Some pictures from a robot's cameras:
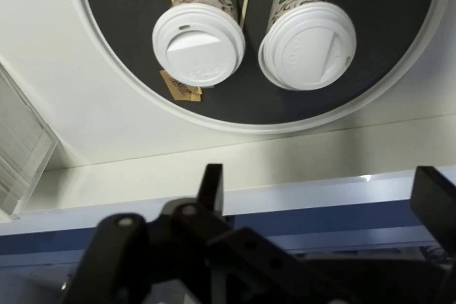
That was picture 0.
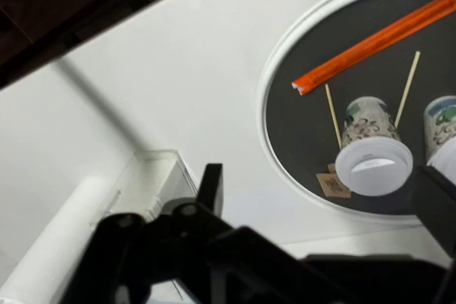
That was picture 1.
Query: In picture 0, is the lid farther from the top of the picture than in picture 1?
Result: No
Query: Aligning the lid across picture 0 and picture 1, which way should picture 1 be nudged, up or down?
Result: Up
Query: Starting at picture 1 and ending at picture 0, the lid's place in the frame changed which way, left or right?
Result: Left
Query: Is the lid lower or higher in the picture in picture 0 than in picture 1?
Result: Higher
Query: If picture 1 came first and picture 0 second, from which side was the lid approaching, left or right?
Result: Right
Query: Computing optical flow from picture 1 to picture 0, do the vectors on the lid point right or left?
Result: Left
